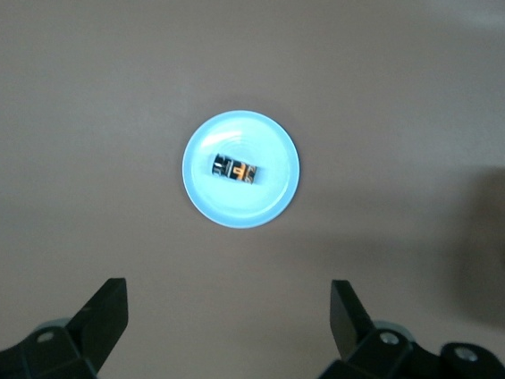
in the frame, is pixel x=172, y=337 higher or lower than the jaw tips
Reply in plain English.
In the frame, pixel x=172, y=337 appears lower than the jaw tips.
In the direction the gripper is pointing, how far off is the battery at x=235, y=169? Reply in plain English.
Estimated 38 cm.
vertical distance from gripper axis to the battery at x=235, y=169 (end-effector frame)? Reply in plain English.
Move 3 cm up.
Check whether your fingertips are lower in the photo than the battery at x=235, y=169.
Yes.
